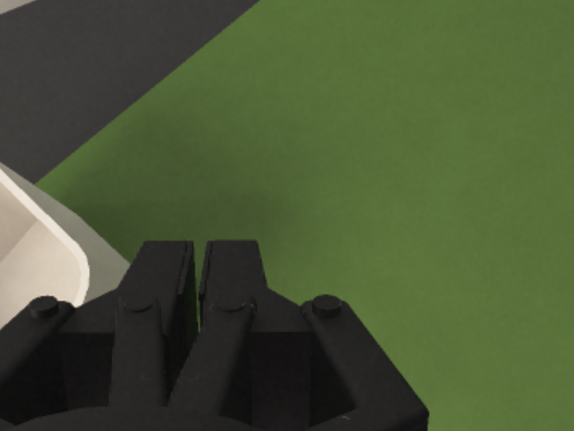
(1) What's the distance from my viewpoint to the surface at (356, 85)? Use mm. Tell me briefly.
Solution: It's 349 mm away.
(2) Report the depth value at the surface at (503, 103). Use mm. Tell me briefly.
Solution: About 320 mm from the camera.
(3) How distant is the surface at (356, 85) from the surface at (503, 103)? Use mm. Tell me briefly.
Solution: That's roughly 70 mm.
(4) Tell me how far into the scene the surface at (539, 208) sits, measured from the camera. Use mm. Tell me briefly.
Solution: Roughly 296 mm from the viewpoint.
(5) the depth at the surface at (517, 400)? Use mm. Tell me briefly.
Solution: Roughly 270 mm.
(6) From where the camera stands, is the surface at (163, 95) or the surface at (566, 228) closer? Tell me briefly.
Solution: That would be the surface at (566, 228).
